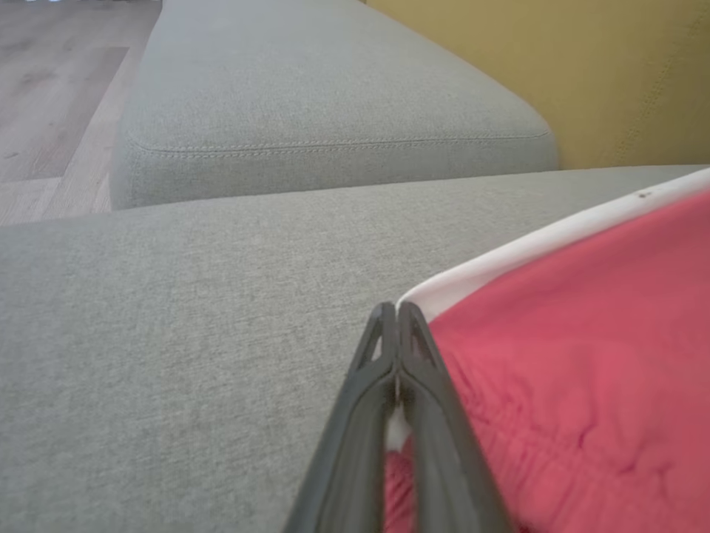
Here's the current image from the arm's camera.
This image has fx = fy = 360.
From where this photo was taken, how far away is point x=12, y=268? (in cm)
17.8 centimetres

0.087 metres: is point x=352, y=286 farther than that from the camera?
Yes

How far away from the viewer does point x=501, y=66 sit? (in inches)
24.8 inches

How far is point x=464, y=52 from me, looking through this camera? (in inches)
28.5 inches

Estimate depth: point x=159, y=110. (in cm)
38.9 centimetres

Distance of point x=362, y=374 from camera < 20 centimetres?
Yes

